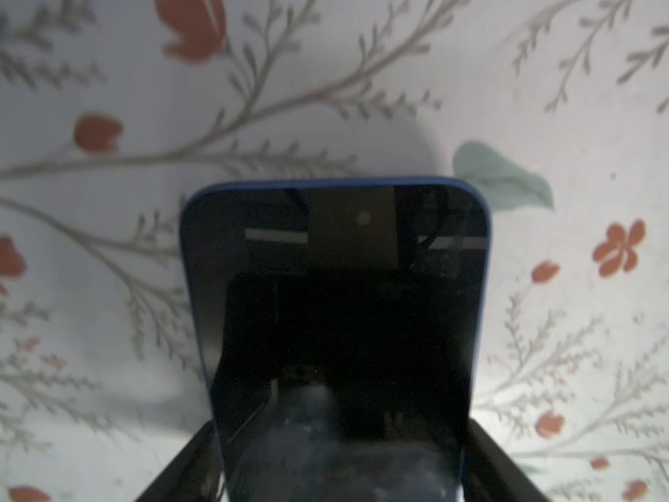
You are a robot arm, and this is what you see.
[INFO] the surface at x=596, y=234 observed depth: 9 cm
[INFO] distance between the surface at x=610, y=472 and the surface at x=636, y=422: 2 cm
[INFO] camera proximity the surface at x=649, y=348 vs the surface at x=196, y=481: the surface at x=196, y=481
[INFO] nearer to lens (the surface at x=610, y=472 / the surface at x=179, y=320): the surface at x=179, y=320
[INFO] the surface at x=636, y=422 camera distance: 11 cm
